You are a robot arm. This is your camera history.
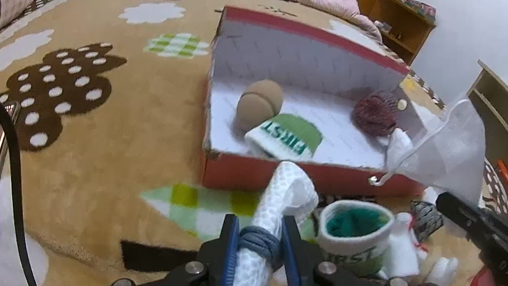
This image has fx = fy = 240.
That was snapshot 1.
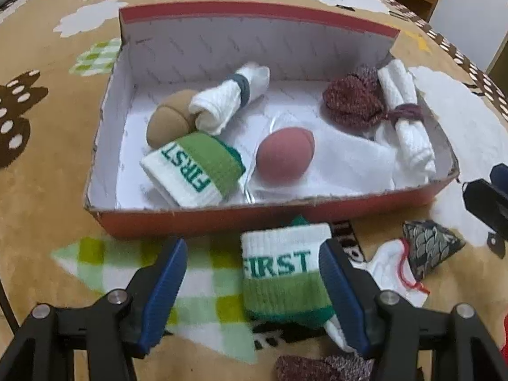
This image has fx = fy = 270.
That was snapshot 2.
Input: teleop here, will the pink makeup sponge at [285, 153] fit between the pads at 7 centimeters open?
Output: Yes.
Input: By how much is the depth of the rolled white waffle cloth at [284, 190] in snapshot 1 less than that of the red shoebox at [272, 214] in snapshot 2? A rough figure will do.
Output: 3 centimeters.
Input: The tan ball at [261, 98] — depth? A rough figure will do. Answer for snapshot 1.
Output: Approximately 21 centimeters.
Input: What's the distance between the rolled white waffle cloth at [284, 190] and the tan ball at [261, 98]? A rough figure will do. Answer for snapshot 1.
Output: Approximately 11 centimeters.
